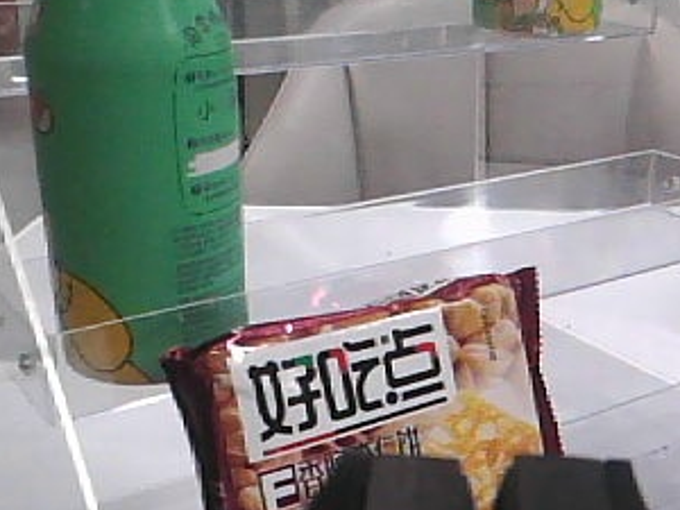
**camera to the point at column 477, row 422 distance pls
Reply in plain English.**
It's roughly 39.1 centimeters from the lens.

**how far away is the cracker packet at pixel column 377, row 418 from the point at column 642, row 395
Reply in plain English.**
Looks like 26.9 centimeters.

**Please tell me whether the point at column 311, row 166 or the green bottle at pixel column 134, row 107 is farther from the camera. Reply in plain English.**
That's the point at column 311, row 166.

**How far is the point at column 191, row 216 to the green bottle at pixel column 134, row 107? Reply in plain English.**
Somewhere around 4.0 centimeters.

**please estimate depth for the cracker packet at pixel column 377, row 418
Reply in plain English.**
Estimated at 37.1 centimeters.

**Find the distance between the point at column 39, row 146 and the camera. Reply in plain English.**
Approximately 37.8 centimeters.

